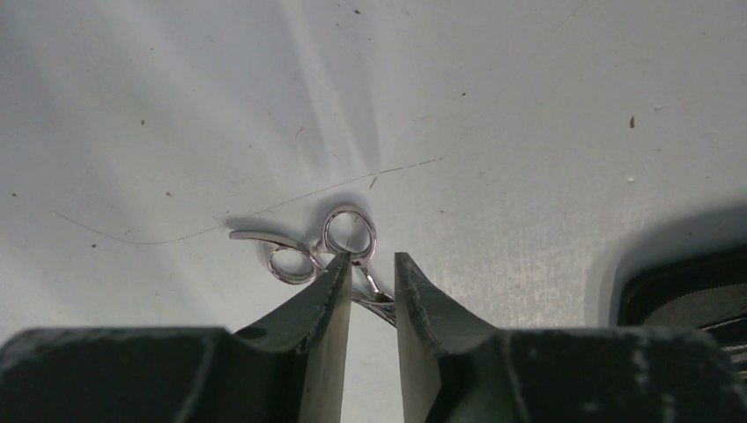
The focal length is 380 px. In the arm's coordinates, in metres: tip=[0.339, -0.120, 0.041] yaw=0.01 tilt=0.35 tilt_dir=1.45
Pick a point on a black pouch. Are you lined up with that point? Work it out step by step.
Black pouch: pixel (688, 293)
Going straight down, the gripper lands at: (369, 221)
Offset right in the image ≈ 0.161 m
Offset up in the image ≈ -0.041 m
Image right, in the arm's axes = (cos(yaw), sin(yaw)) = (cos(0.01), sin(0.01)) = (1.000, 0.010)
Image up, in the arm's axes = (-sin(yaw), cos(yaw)) = (-0.010, 1.000)
Move = offset right × image right + offset up × image up = 0.161 × (1.000, 0.010) + (-0.041) × (-0.010, 1.000) = (0.161, -0.039) m
New position = tip + move = (0.339, -0.120) + (0.161, -0.039) = (0.500, -0.159) m
Length of the move = √(0.161² + (-0.039)²) = 0.166 m
Lined up (within 0.02 m)? 0.166 ≥ 0.02, so no
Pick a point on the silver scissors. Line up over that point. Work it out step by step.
Silver scissors: pixel (374, 299)
Going straight down, the gripper lands at: (369, 221)
Offset right in the image ≈ 0.003 m
Offset up in the image ≈ -0.049 m
Image right, in the arm's axes = (cos(yaw), sin(yaw)) = (cos(0.01), sin(0.01)) = (1.000, 0.010)
Image up, in the arm's axes = (-sin(yaw), cos(yaw)) = (-0.010, 1.000)
Move = offset right × image right + offset up × image up = 0.003 × (1.000, 0.010) + (-0.049) × (-0.010, 1.000) = (0.003, -0.049) m
New position = tip + move = (0.339, -0.120) + (0.003, -0.049) = (0.342, -0.169) m
Length of the move = √(0.003² + (-0.049)²) = 0.049 m
Lined up before moving (within 0.02 m)? 0.049 ≥ 0.02, so no
